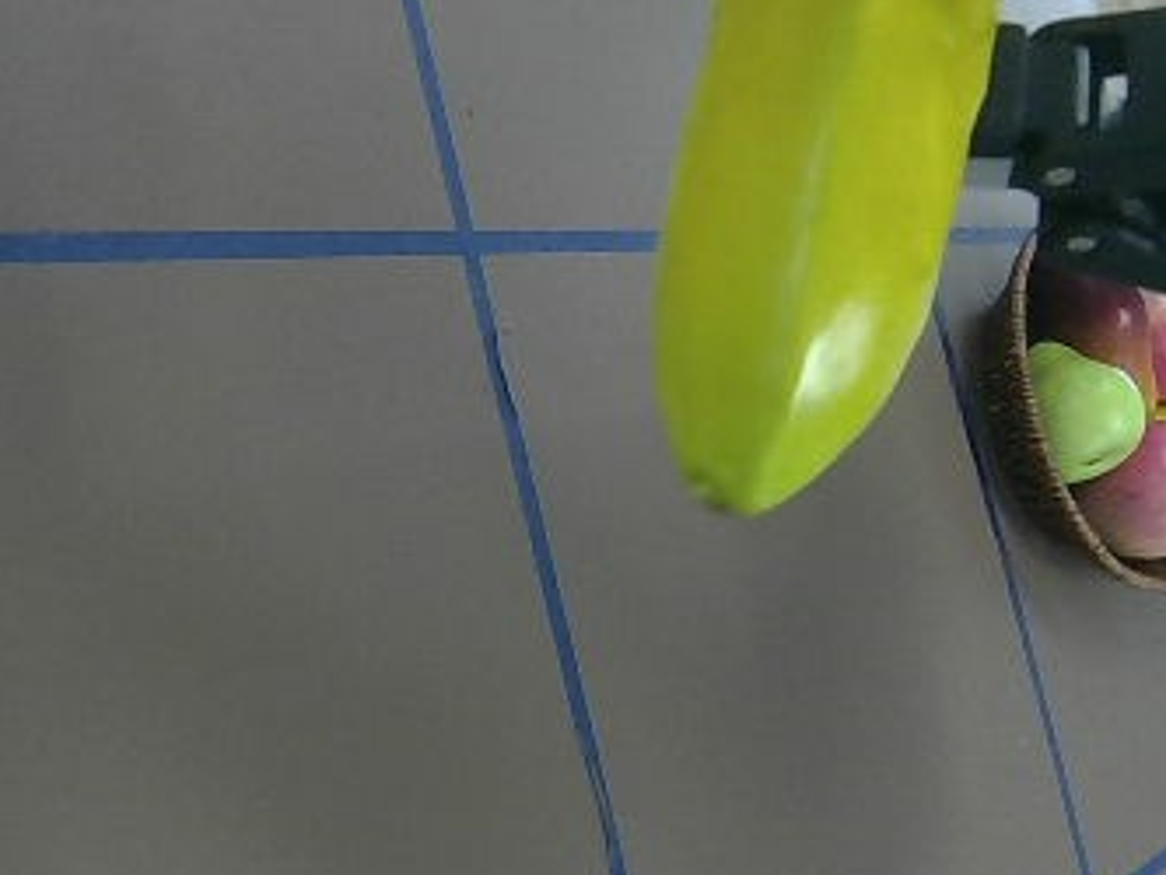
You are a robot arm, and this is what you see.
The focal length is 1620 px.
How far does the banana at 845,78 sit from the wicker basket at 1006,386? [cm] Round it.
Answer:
75 centimeters
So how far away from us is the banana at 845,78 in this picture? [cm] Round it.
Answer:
26 centimeters
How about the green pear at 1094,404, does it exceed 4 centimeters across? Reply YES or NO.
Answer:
YES
